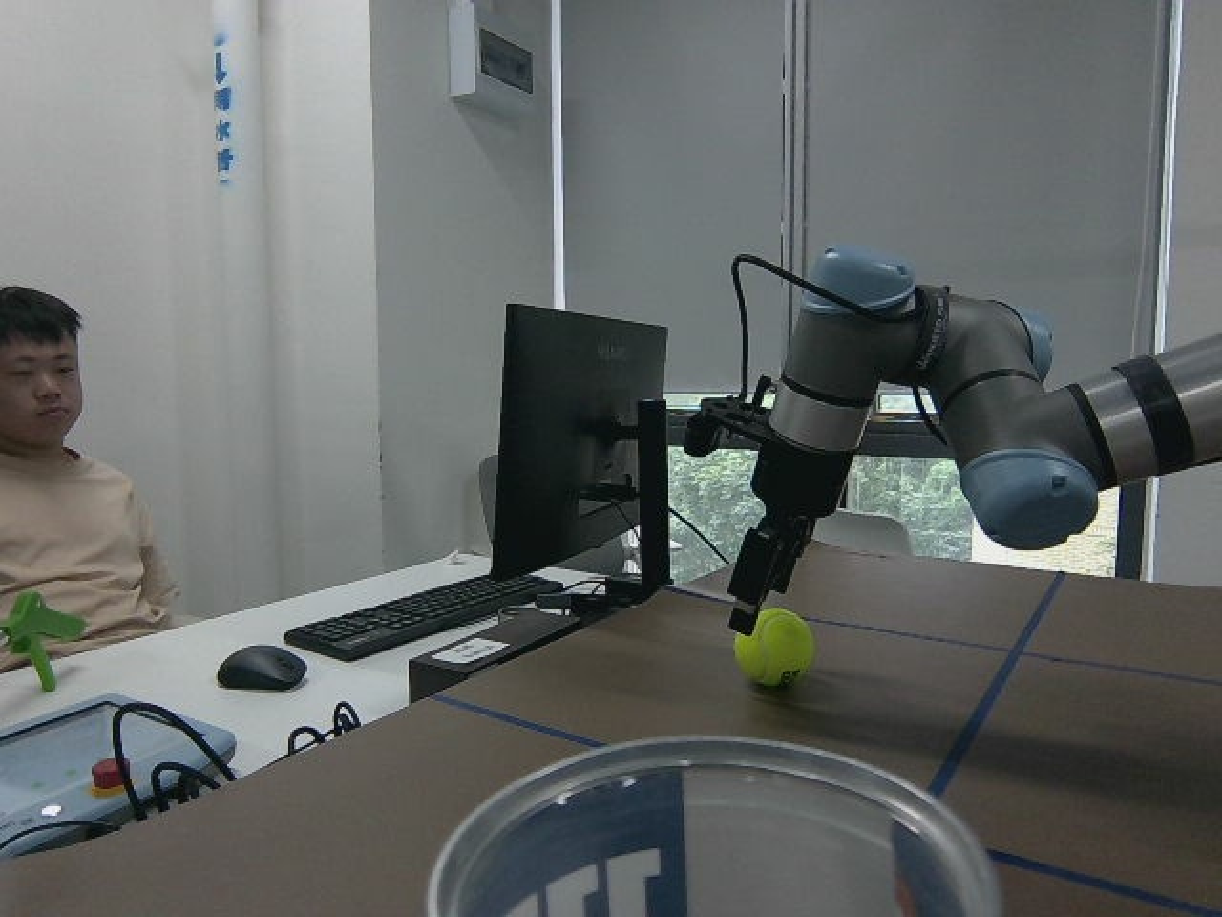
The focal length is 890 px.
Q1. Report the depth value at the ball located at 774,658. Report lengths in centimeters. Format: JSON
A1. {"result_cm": 75.5}

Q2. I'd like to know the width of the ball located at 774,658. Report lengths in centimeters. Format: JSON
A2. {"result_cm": 6.8}

